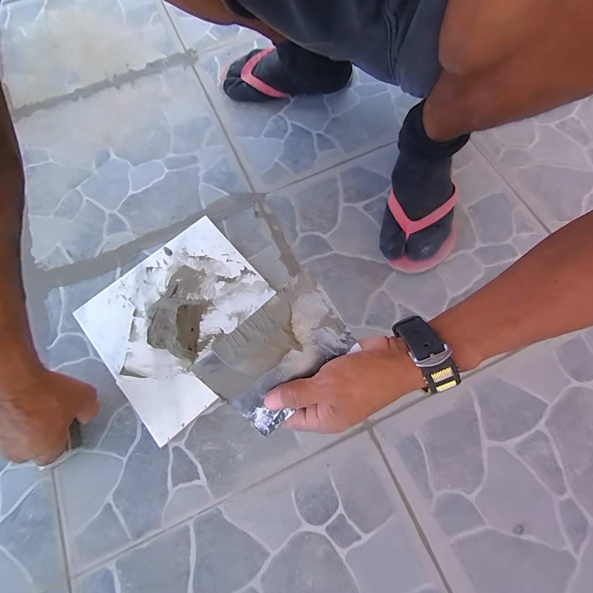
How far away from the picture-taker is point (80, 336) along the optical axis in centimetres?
41.3

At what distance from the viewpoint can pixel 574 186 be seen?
0.450 m

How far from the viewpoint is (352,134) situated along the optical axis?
51.3 centimetres

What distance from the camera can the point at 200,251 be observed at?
438 millimetres

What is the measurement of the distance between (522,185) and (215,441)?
63.7 cm

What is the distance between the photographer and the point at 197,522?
0.333 m

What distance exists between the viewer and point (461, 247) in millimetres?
431

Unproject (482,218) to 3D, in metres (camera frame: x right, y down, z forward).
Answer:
(0.309, -0.130, 0.445)

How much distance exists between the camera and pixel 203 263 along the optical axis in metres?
0.430

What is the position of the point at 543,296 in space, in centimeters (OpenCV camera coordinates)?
(17.9, 0.0, 19.5)

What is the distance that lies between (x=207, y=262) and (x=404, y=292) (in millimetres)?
314

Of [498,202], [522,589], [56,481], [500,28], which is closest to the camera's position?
[500,28]

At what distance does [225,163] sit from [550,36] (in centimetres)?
46.3

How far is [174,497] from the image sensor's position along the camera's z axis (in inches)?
13.45

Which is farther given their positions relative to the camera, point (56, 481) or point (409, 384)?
point (56, 481)

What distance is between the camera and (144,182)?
49.6cm

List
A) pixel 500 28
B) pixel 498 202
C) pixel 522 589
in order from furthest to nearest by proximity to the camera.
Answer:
pixel 498 202 > pixel 522 589 > pixel 500 28

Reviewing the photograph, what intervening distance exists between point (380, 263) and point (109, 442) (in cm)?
46.6

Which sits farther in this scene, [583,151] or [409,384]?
[583,151]

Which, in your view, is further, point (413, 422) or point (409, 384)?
point (413, 422)

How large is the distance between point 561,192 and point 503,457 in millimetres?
432

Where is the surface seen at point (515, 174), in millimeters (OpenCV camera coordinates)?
(386, -215, 472)

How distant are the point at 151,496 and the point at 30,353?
23.4cm
